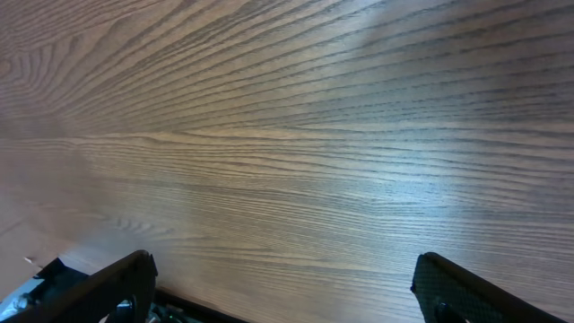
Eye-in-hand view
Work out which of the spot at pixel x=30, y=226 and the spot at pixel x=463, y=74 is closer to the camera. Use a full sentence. In this photo, of the spot at pixel x=30, y=226 and the spot at pixel x=463, y=74, the one closer to the camera is the spot at pixel x=463, y=74.
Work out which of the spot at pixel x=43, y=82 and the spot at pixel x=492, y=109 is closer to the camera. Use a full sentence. In this photo, of the spot at pixel x=43, y=82 and the spot at pixel x=492, y=109, the one closer to the camera is the spot at pixel x=492, y=109.
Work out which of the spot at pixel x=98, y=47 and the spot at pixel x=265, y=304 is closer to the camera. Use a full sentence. In this photo, of the spot at pixel x=98, y=47 and the spot at pixel x=265, y=304, the one closer to the camera is the spot at pixel x=98, y=47.
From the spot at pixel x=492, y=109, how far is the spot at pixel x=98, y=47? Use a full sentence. A straight line from the spot at pixel x=492, y=109 to the spot at pixel x=98, y=47 would be 0.367 meters long.
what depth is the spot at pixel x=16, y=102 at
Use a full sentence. The camera is separated from the spot at pixel x=16, y=102 by 0.462 meters.
